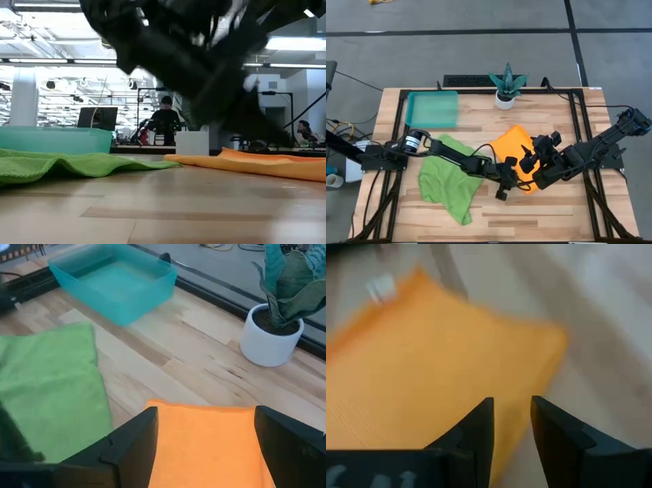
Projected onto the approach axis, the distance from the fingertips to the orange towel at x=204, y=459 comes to 16.7 cm.
